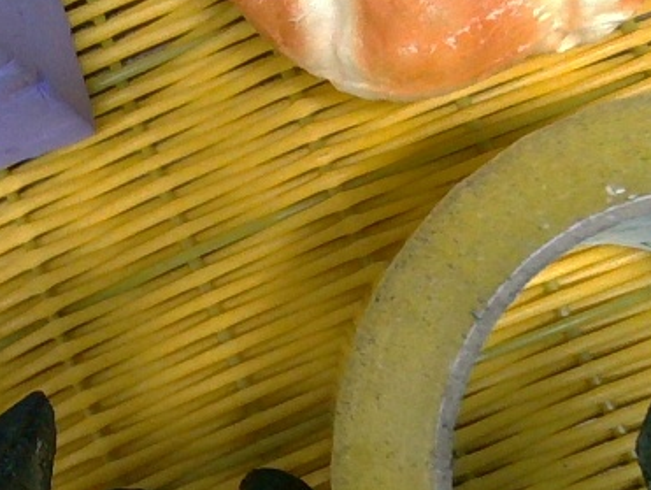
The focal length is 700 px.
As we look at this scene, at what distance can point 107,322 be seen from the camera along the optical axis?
0.149 metres

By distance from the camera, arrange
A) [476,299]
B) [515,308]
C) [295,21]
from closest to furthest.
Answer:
[476,299]
[295,21]
[515,308]

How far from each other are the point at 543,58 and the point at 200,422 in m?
0.106

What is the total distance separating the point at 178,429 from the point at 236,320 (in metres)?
0.026

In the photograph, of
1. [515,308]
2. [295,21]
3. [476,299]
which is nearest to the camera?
[476,299]

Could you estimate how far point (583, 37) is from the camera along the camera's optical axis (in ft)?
0.429

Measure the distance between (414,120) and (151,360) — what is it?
0.253 ft

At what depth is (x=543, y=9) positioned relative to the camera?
0.397 ft

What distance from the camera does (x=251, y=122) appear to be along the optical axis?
155 millimetres

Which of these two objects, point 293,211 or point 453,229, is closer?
point 453,229

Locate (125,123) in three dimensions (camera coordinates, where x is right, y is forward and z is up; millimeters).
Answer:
(-44, 153, 26)

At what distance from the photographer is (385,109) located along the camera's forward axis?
0.506 feet

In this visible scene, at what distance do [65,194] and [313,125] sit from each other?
56 millimetres

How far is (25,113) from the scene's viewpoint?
12.8cm

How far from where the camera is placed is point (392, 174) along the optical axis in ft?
0.503

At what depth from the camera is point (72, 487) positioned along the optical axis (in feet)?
0.467

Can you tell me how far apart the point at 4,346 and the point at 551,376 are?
4.61 inches

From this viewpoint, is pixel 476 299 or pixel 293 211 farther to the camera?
pixel 293 211

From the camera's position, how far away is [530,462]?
144 mm

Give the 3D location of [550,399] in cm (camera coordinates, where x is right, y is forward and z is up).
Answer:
(4.6, 14.6, -3.2)

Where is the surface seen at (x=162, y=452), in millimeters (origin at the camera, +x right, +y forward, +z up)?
(-35, 144, -44)

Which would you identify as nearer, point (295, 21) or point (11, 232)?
point (295, 21)
